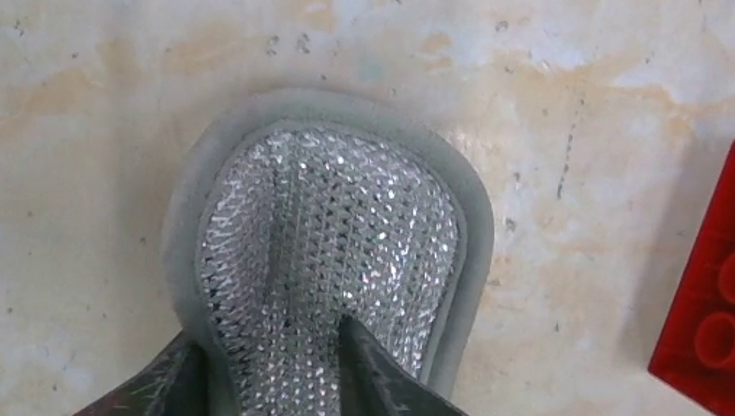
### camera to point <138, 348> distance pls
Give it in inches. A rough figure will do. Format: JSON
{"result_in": 6}

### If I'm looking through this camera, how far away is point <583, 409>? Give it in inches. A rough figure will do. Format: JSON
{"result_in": 7}

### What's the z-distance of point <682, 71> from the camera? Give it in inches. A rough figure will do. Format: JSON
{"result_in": 6}

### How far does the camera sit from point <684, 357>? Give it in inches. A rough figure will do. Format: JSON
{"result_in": 7}

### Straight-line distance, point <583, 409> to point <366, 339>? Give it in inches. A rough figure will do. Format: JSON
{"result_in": 3}

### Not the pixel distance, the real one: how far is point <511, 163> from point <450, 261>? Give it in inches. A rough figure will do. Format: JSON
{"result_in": 1}

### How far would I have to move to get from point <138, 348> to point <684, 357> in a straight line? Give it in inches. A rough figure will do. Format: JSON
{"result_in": 5}

